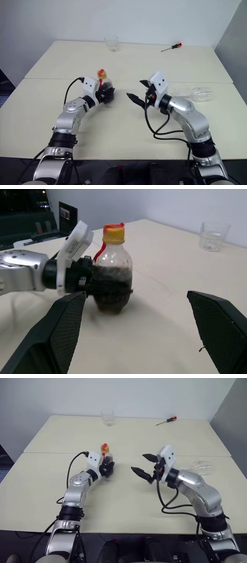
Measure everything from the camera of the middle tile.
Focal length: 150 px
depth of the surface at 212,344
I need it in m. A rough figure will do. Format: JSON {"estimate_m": 0.08}
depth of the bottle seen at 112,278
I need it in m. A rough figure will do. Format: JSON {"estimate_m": 0.25}
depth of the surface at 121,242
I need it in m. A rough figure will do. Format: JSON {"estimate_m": 0.24}
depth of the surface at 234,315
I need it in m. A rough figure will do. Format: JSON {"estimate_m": 0.07}
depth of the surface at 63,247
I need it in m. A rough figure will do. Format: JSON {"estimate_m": 0.22}
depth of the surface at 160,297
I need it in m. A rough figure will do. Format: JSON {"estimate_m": 0.34}
